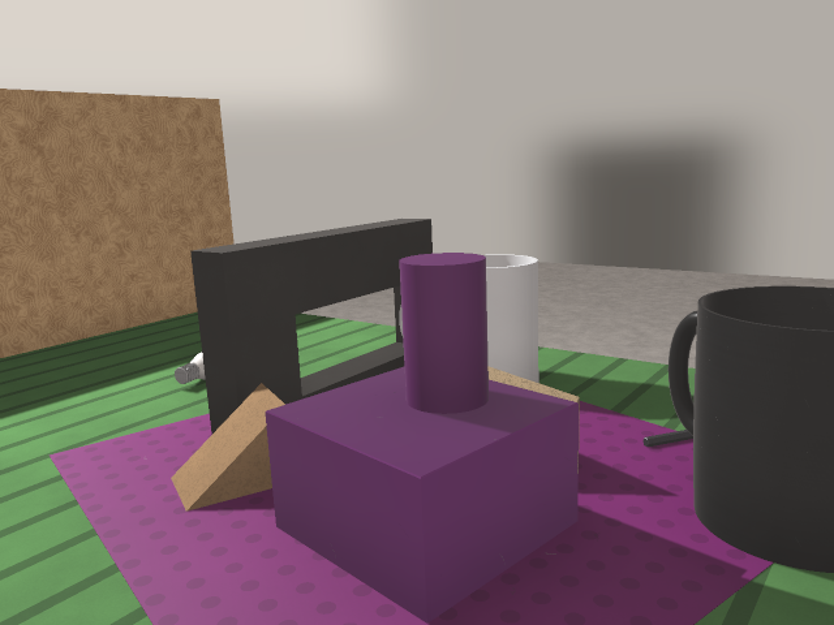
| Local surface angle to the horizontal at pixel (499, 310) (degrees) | 90 |
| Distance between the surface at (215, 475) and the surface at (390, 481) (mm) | 137 |
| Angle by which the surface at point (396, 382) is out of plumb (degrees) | 90 |
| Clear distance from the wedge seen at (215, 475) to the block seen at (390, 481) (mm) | 33 |
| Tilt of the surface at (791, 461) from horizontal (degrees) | 89 |
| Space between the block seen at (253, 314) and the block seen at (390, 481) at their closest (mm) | 92 |
